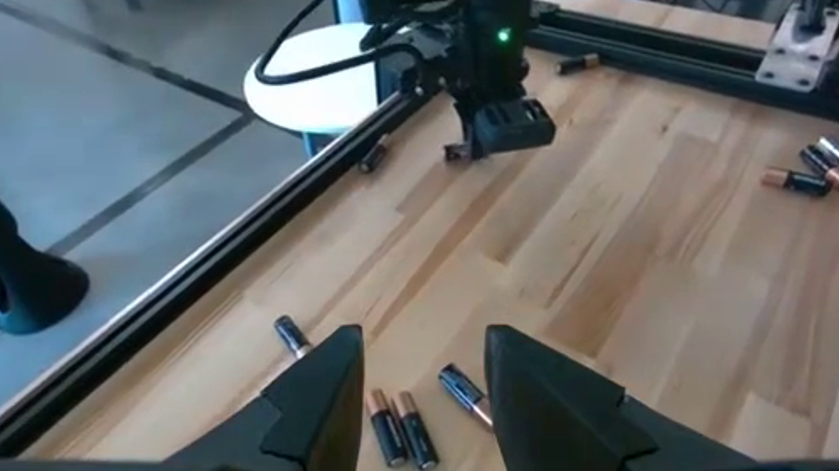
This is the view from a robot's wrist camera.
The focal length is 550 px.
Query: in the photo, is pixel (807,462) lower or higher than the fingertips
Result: lower
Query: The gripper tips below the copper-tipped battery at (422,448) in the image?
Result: no
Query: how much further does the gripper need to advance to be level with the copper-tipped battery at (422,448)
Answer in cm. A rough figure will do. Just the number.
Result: 17
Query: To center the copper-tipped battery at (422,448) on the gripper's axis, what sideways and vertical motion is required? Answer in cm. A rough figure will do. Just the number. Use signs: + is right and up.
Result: (1, -16)
